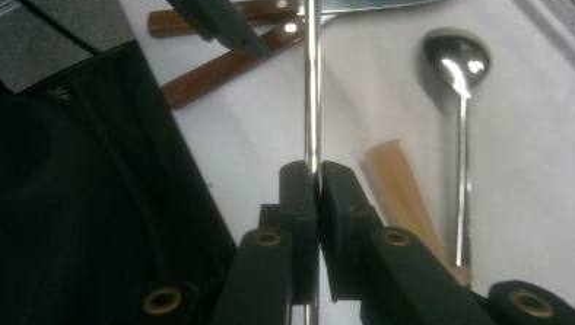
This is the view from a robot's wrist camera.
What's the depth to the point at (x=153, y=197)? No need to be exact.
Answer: 24 cm
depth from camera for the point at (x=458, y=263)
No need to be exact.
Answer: 16 cm
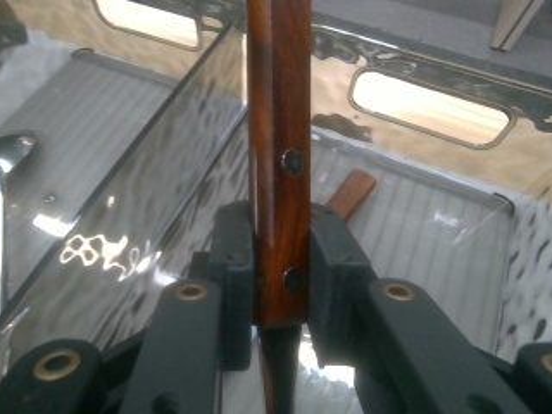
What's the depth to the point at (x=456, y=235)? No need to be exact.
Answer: 23 cm
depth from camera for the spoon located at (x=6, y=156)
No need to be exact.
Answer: 22 cm
